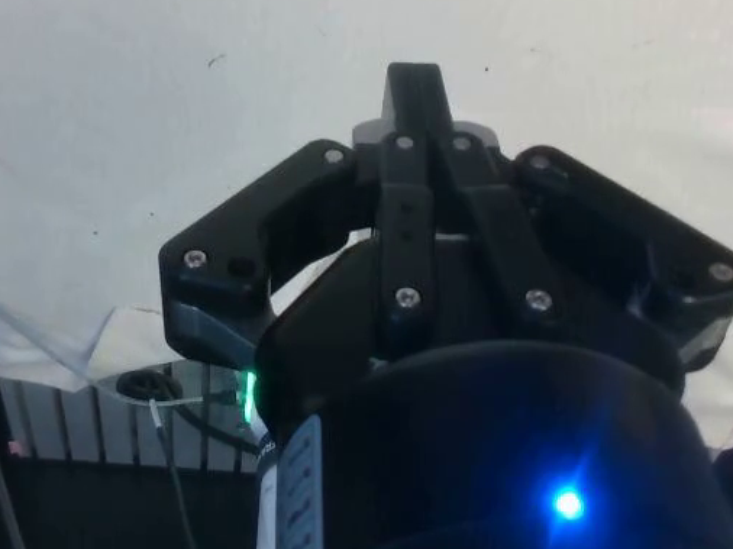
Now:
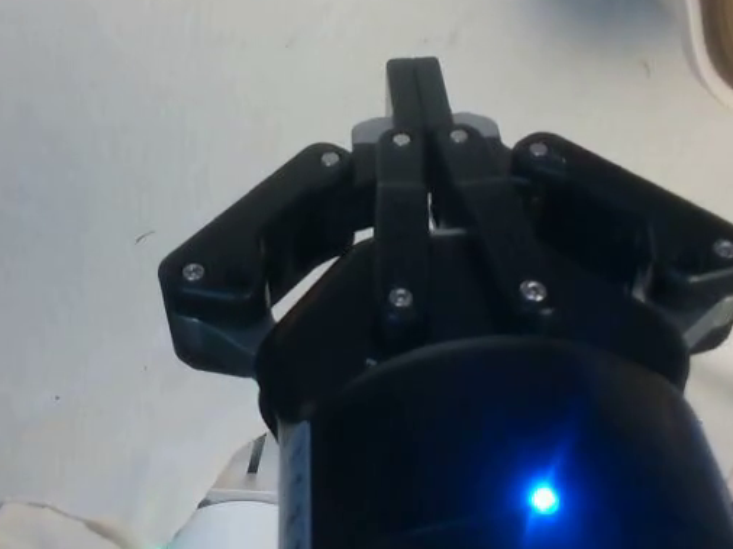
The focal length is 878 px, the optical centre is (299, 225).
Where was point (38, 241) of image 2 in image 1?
[118, 64]
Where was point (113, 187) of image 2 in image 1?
[181, 8]
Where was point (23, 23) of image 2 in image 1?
out of view
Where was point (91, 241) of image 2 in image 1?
[167, 62]
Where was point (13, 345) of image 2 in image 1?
[107, 164]
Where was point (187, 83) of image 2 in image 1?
out of view
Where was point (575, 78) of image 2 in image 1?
out of view
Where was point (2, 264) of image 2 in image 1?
[88, 87]
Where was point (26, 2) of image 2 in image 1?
out of view
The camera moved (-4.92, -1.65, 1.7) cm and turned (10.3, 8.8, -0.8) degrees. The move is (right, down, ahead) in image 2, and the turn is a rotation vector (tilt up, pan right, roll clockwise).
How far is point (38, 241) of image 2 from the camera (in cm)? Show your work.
Match in image 1: (118, 64)
Lens distortion: small
Without the rotation = (118, 64) rotated by (-10.3, -8.8, 0.8) degrees = (-23, 217)
Shift in x = -23 - 38 = -61 px
Pixels from centre = -23 - 299 = -322 px
Depth = (focal length * move right - pixels from centre * move ahead) / shift = (878 * (-4.92) - (-322) * 1.7) / (-61) = (-4319.76 - (-547.4)) / (-61) = -3772.36 / (-61) = 61.8 cm
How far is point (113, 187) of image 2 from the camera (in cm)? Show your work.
Match in image 1: (181, 8)
Lens distortion: small
Without the rotation = (181, 8) rotated by (-10.3, -8.8, 0.8) degrees = (47, 163)
Shift in x = 47 - 113 = -66 px
Pixels from centre = 47 - 299 = -252 px
Depth = (focal length * move right - pixels from centre * move ahead) / shift = (878 * (-4.92) - (-252) * 1.7) / (-66) = (-4319.76 - (-428.4)) / (-66) = -3891.36 / (-66) = 59.0 cm
